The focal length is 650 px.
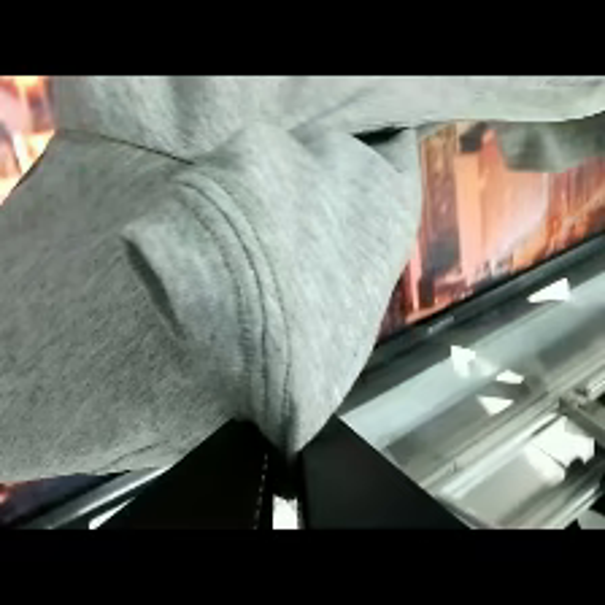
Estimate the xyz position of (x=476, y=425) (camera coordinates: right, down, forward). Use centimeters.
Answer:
(16.2, 9.4, 54.1)

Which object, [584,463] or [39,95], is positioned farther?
[584,463]

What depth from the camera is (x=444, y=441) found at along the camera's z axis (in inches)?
20.43

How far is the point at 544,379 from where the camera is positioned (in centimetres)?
58.4

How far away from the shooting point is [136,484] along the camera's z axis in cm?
37.0

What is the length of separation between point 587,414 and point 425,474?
15.6 centimetres

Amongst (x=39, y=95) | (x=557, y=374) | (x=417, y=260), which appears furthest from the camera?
(x=557, y=374)

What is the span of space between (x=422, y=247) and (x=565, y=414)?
9.30 inches

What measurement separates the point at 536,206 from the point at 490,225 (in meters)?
0.056

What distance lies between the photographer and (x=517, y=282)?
527 millimetres

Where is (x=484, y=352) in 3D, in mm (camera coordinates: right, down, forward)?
(161, 32, 515)

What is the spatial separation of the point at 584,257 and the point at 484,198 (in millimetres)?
175

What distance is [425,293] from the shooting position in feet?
1.520

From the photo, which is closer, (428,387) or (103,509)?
(103,509)

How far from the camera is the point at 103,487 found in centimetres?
35.8

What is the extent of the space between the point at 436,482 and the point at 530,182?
0.801 ft

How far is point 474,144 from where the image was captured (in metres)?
0.449

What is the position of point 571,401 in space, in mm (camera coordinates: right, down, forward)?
(254, 78, 569)

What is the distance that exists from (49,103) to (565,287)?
0.455 m

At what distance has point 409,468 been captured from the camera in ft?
1.648

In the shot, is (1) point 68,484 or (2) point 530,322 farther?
(2) point 530,322

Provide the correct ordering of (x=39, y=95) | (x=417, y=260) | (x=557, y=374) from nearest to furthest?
1. (x=39, y=95)
2. (x=417, y=260)
3. (x=557, y=374)

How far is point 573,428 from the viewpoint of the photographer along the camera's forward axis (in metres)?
0.624
